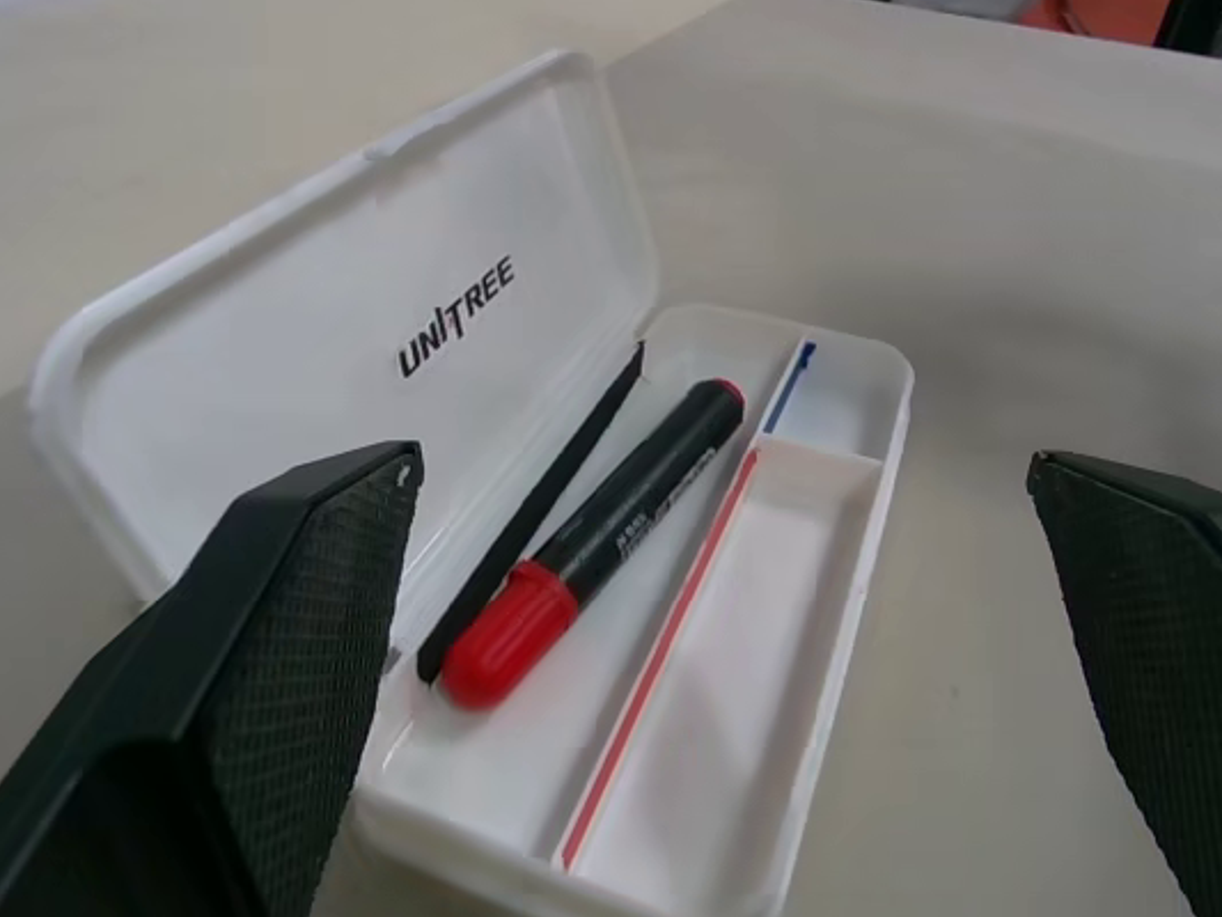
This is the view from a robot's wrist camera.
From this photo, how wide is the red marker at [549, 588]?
approximately 1.4 cm
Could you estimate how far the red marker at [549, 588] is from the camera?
approximately 16.9 cm
